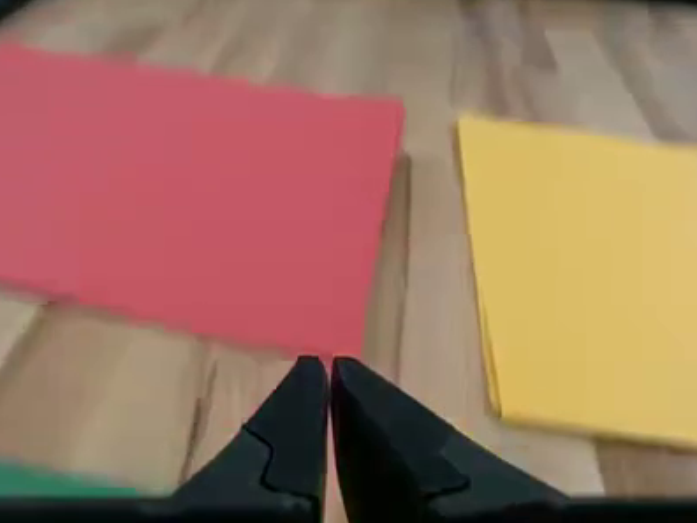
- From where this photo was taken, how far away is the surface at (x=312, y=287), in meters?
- 0.255 m
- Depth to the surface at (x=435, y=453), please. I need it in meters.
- 0.068 m
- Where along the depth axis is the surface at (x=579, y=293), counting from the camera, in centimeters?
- 27.8 cm
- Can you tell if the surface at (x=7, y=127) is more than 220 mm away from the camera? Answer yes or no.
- yes
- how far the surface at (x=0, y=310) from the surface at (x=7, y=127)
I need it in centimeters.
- 14.9 cm
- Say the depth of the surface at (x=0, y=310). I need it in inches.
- 8.6 in
